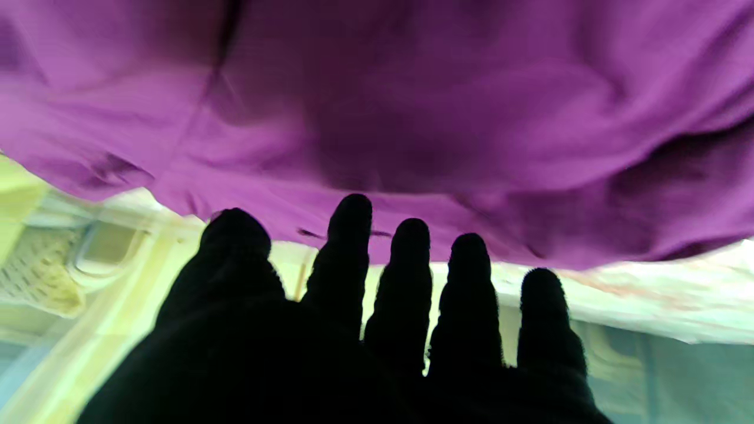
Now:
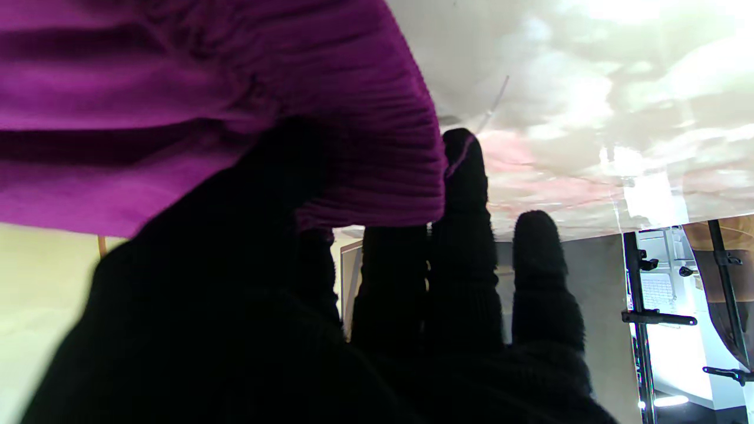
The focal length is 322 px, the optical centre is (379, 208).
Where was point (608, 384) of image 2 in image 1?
out of view
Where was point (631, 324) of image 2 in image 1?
out of view
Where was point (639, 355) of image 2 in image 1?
out of view
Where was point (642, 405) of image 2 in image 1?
out of view
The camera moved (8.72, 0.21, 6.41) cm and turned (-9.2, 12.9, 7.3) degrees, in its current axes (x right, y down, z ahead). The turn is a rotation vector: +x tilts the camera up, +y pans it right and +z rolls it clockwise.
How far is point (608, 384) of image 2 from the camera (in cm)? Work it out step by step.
Same point in image 1: out of view, so can't triangulate
Depth ≈ 56.6 cm
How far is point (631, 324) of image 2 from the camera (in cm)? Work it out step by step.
Same point in image 1: out of view, so can't triangulate
Depth ≈ 58.3 cm
